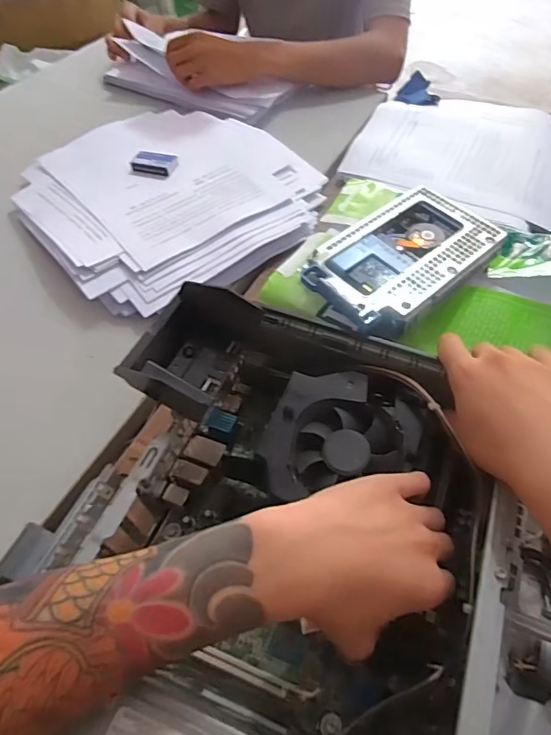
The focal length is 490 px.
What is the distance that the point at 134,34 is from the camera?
811mm

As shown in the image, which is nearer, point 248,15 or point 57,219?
point 57,219

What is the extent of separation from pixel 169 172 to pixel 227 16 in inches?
28.38

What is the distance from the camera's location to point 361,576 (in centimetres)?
27.4

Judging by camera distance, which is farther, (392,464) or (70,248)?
(70,248)

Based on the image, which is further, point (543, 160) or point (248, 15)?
point (248, 15)

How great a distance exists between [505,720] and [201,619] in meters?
0.18

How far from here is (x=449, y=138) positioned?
65.9 cm

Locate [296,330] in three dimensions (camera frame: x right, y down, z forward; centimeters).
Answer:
(2.0, -3.3, 40.8)

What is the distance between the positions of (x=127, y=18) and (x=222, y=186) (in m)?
0.47

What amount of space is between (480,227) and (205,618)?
0.40m

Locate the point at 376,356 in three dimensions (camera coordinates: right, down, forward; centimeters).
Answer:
(8.4, -1.1, 38.9)

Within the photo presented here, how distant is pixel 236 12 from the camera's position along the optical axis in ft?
3.46

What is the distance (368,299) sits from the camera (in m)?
0.40

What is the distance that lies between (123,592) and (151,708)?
0.07 m

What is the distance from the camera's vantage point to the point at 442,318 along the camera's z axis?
43.4 centimetres

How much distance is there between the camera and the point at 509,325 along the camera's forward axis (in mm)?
412

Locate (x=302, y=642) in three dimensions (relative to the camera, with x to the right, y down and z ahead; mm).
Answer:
(23, 187, 360)

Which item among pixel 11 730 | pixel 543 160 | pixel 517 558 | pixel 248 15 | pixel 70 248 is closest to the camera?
pixel 11 730

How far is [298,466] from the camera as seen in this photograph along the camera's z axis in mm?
363

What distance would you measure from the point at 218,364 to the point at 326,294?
0.10m

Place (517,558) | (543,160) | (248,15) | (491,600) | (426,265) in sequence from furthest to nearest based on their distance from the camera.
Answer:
1. (248,15)
2. (543,160)
3. (426,265)
4. (517,558)
5. (491,600)

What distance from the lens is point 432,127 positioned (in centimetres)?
68.0
